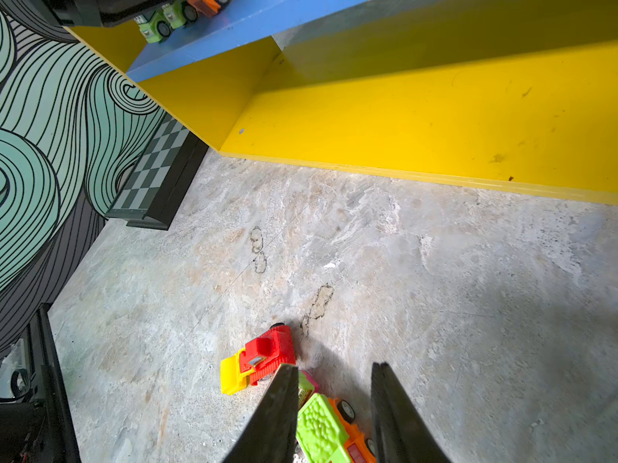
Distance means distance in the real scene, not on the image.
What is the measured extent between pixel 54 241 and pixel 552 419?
786mm

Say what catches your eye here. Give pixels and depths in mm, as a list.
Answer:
- red-and-yellow bulldozer [264,356]: 191 mm
- pink car [308,380]: 173 mm
- green truck [321,432]: 146 mm

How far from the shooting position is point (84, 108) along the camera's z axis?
0.562m

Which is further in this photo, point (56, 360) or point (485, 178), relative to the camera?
point (56, 360)

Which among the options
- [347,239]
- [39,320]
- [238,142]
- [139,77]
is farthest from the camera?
[39,320]

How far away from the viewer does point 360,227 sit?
21.7cm

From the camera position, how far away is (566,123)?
0.480 feet

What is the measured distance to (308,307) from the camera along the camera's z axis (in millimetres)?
216

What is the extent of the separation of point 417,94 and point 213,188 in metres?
0.288

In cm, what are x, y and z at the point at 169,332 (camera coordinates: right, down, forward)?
(-15.7, 10.6, 31.0)

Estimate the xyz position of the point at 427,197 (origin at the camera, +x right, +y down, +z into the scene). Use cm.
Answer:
(9.1, -2.4, 19.3)

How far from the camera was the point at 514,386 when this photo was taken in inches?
5.02

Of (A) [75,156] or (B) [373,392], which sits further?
(A) [75,156]

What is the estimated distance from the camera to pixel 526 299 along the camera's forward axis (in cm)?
13.7

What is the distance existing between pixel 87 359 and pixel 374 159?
0.461m

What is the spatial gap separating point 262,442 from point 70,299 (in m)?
0.625

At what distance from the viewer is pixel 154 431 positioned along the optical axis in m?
0.262

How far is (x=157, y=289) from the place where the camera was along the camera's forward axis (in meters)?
0.363
